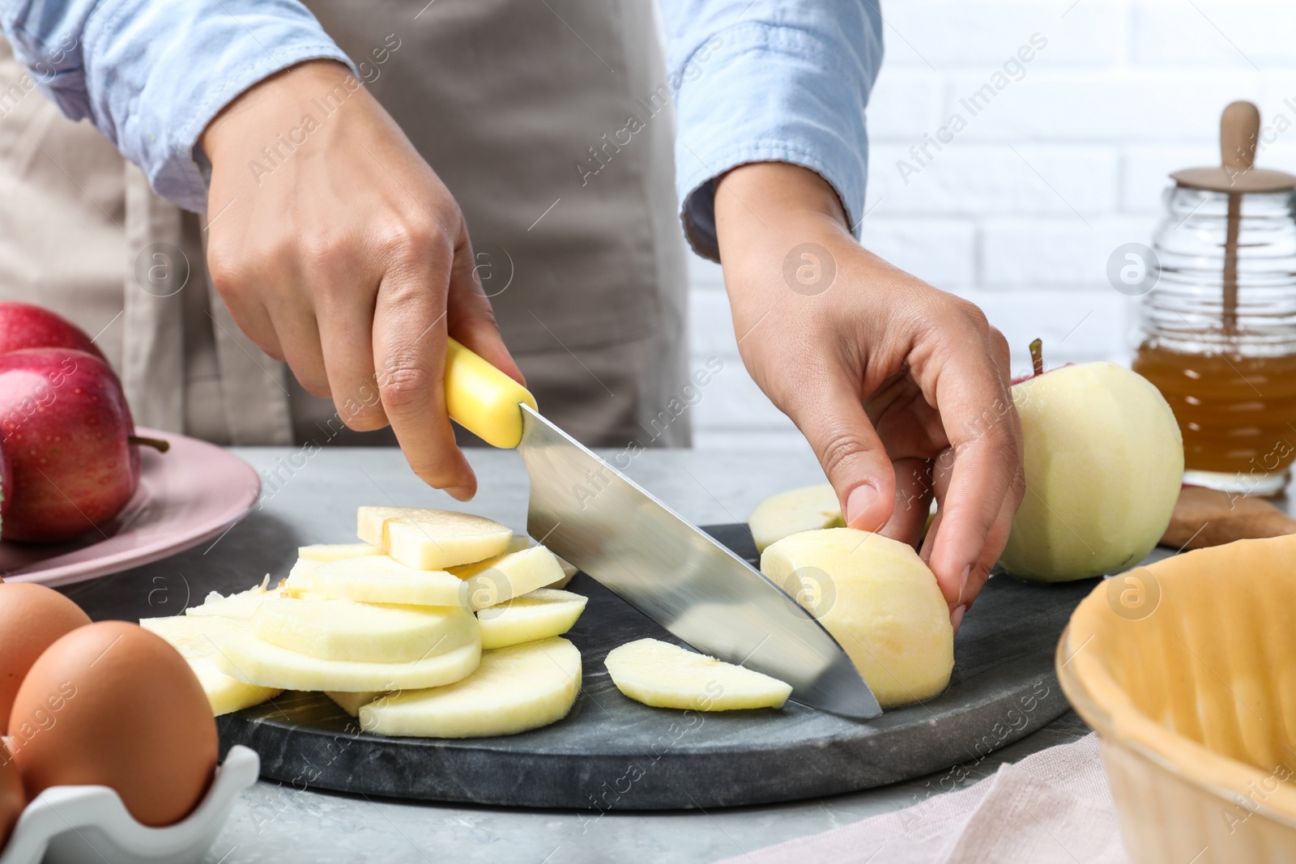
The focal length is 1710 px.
Guess how far the whole peeled apple seen at column 1092, row 473 is from the lens. A rough figure will do.
582 millimeters

I want to know how far the apple slice seen at column 338, row 673 is from the camera. A rough figure will do.
487 millimeters

Estimate depth: the knife seen at column 652, row 550. A rough figure will do.
534 millimeters

Find the depth of the brown egg seen at column 116, row 721. A rough figure will do.
402 millimeters

